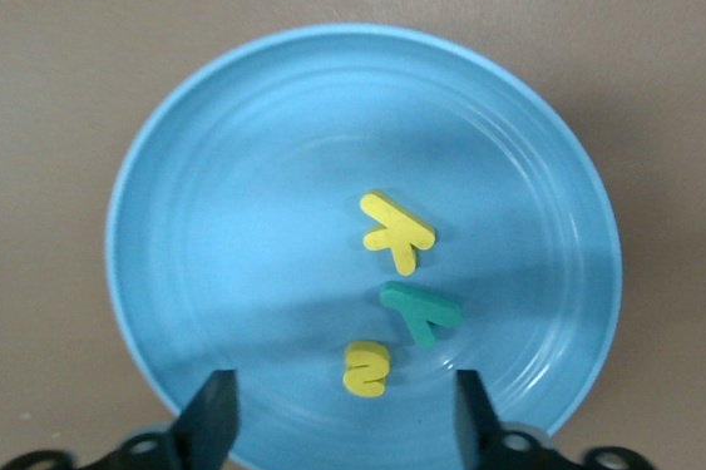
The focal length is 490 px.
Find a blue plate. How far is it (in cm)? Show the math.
Pixel: (242, 270)
Edge pixels: (146, 374), (576, 141)
Span in the image = √((576 - 146)² + (374 - 141)²) = 489 px
Real span ≈ 19.3 cm
Distance from the camera = focal length × real span / span in the image = 490 × 19.3 / 489 = 19.3 cm
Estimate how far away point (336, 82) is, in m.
0.178
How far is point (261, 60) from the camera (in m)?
0.170
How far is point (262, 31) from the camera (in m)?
0.187
